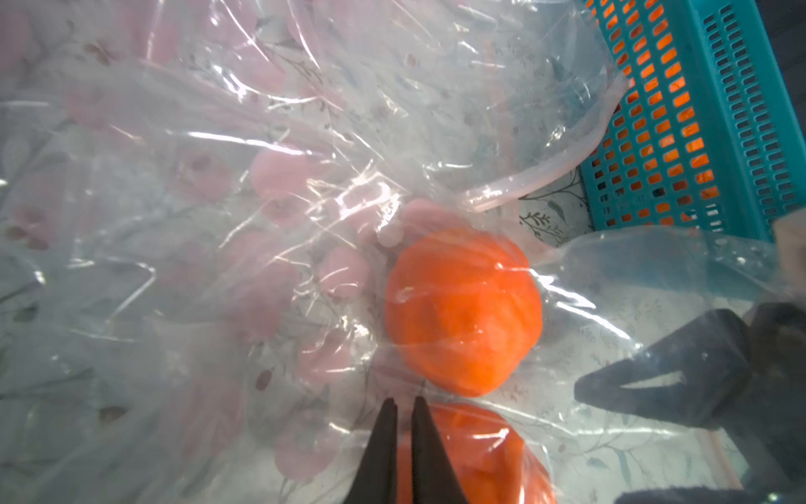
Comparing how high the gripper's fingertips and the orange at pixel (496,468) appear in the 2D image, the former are higher.
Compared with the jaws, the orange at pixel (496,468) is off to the right.
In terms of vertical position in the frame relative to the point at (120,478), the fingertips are further up.
